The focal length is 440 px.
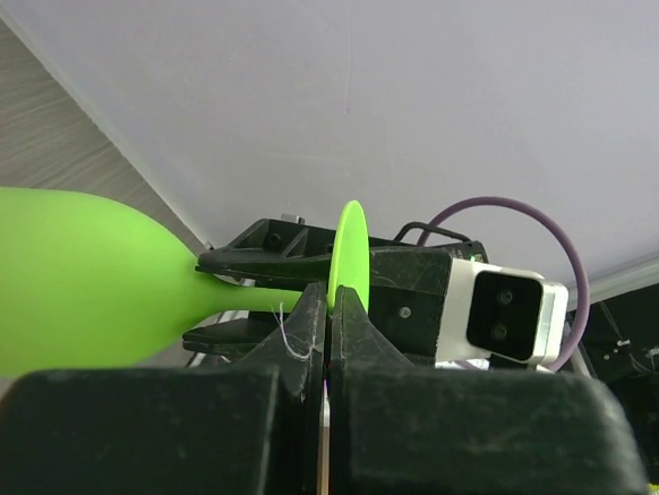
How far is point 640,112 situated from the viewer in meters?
0.564

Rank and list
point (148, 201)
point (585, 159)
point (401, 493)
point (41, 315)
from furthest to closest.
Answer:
point (148, 201), point (585, 159), point (41, 315), point (401, 493)

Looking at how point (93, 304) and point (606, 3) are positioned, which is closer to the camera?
point (93, 304)

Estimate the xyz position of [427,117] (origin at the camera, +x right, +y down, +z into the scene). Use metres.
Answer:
(0.137, -0.182, 0.616)

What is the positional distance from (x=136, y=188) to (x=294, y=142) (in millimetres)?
249

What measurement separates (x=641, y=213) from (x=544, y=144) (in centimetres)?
18.6

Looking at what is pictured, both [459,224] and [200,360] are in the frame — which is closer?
[200,360]

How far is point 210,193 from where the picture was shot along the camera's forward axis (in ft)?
2.463

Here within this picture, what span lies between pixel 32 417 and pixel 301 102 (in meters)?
0.645

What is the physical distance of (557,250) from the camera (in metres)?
0.698

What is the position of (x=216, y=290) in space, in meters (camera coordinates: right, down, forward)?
(-0.046, 0.017, 0.181)

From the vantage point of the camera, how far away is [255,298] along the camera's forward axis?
0.182 meters

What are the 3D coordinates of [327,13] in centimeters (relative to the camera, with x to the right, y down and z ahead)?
(-0.2, -30.3, 56.8)

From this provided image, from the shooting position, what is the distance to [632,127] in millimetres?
575

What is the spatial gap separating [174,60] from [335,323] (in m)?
0.647

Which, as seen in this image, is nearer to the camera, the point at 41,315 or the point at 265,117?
the point at 41,315

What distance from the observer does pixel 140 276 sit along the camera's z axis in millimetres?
170

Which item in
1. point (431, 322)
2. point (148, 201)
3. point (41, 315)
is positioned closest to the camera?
point (41, 315)

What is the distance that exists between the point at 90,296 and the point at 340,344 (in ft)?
0.377

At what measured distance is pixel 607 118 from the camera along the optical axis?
574 millimetres

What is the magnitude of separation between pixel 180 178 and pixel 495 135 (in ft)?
1.635

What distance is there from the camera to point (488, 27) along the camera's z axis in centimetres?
54.1

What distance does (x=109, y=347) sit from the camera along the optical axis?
6.67 inches
